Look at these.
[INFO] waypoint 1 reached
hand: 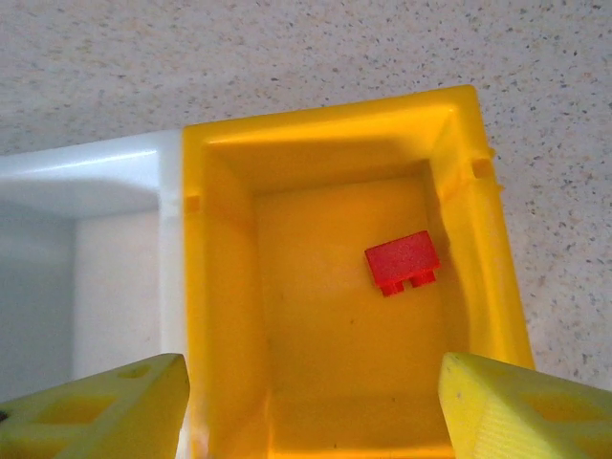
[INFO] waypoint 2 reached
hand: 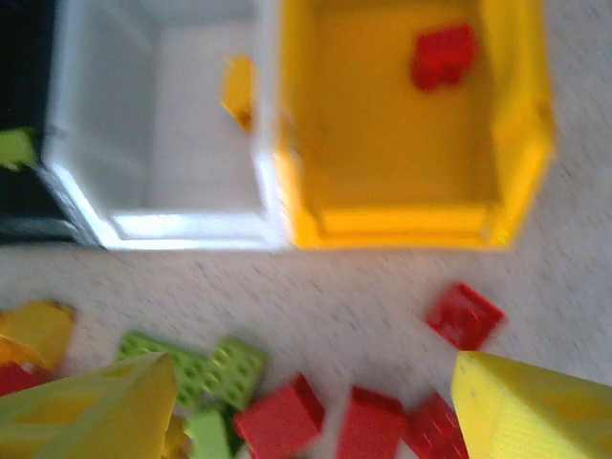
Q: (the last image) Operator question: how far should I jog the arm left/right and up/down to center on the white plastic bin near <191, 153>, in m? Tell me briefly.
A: 0.084m to the left and 0.006m up.
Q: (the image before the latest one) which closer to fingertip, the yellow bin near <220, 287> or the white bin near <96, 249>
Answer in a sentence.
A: The yellow bin — that one's closer.
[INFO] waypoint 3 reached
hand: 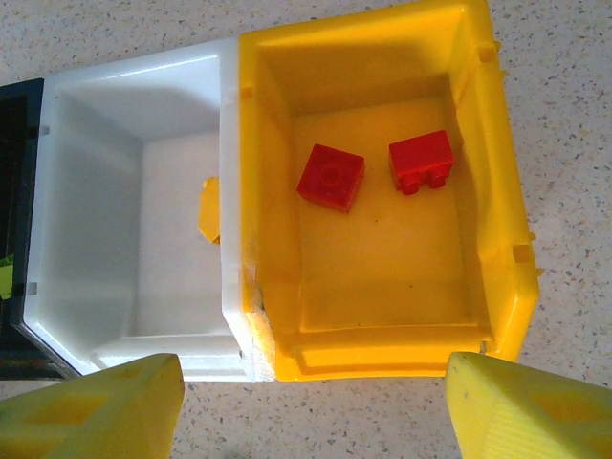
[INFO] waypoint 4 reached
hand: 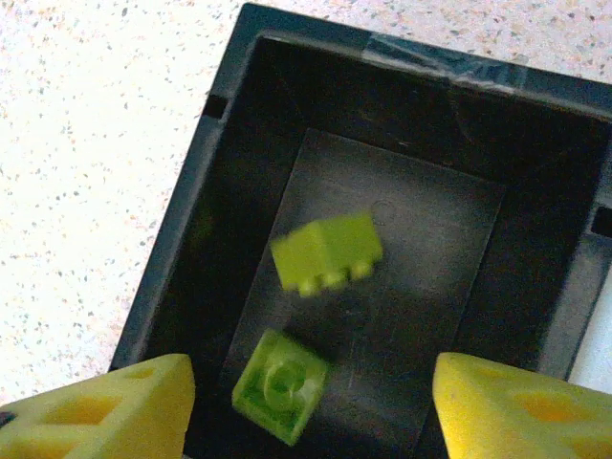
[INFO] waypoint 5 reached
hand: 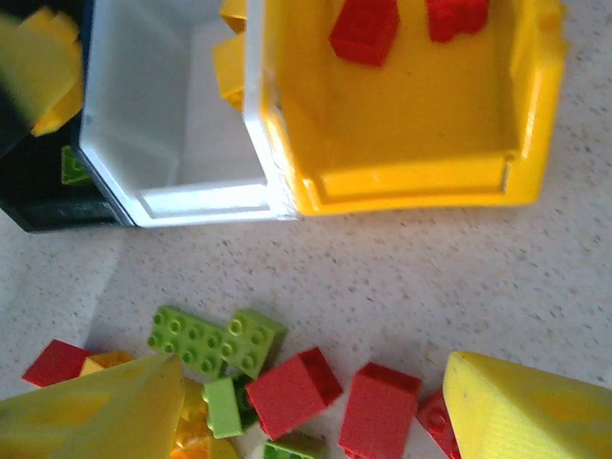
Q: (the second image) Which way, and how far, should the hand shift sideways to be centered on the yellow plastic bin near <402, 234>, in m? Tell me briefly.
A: About 0.050m to the right.
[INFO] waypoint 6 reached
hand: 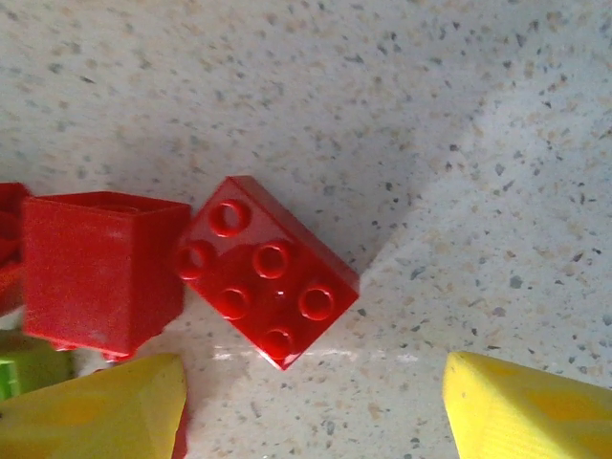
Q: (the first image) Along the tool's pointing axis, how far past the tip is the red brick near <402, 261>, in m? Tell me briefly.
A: About 0.085m, forward only.
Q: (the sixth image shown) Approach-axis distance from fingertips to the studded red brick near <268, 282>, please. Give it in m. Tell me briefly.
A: Something like 0.017m.
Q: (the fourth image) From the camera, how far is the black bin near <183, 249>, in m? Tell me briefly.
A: 0.116m, roughly.
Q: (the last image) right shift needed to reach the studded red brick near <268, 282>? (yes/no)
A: No.
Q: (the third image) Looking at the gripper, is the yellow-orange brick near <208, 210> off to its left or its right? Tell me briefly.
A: Left, no doubt.
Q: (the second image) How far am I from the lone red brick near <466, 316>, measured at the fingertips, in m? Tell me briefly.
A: roughly 0.143m
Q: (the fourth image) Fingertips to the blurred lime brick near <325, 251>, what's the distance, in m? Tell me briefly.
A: Roughly 0.062m.
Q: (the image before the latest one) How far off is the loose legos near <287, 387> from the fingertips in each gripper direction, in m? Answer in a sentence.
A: Move 0.013m to the left, 0.092m down and 0.076m forward.
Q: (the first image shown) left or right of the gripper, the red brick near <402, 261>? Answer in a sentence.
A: The answer is right.
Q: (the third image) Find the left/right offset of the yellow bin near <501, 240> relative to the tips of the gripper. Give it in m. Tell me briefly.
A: For the yellow bin near <501, 240>: 0.078m to the right.
